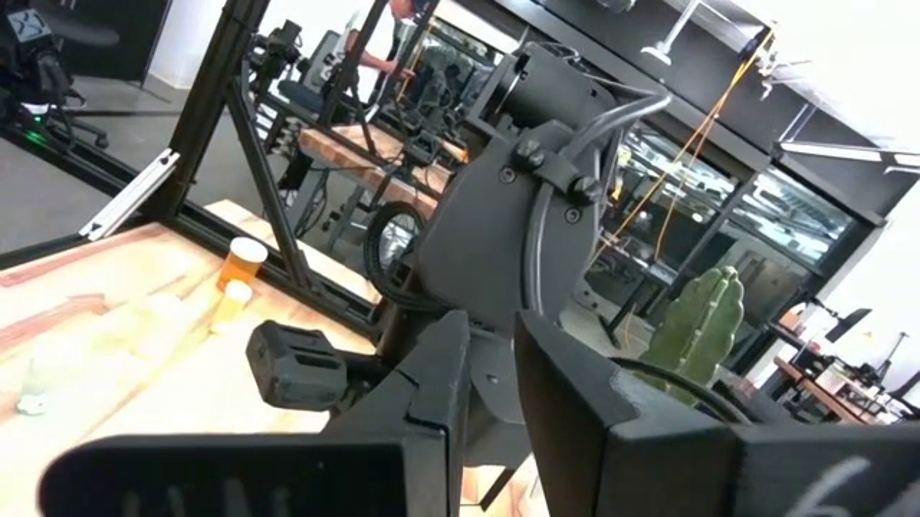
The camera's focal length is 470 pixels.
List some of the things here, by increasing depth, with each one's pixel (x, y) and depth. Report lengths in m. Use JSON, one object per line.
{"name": "green cactus", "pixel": [696, 332], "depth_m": 0.459}
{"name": "wooden workbench", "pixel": [118, 323], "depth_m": 0.460}
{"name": "black metal frame", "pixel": [219, 85], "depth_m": 0.591}
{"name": "wooden workbench", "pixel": [436, 177], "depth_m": 1.883}
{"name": "wooden workbench", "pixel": [847, 412], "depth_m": 2.804}
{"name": "computer monitor", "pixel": [853, 319], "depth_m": 3.443}

